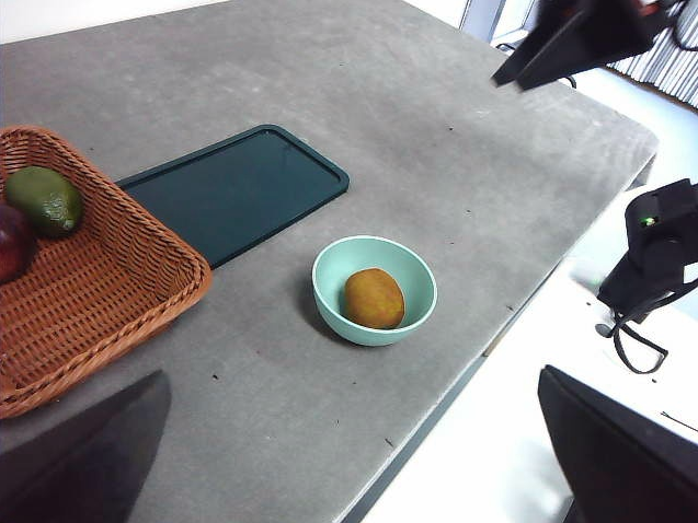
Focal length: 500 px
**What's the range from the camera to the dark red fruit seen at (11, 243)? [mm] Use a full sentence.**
The z-distance from the camera to the dark red fruit seen at (11, 243) is 422 millimetres.

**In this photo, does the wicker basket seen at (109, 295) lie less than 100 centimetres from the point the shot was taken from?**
yes

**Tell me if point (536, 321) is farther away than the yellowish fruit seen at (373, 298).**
yes

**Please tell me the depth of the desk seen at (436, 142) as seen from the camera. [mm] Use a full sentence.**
Along the camera's viewing axis, the desk seen at (436, 142) is 754 millimetres out.

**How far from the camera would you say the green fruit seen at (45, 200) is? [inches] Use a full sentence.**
Relative to the camera, the green fruit seen at (45, 200) sits at a depth of 17.9 inches.

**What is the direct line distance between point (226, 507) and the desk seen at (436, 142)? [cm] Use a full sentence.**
The 3D distance between point (226, 507) and the desk seen at (436, 142) comes to 57.5 centimetres.

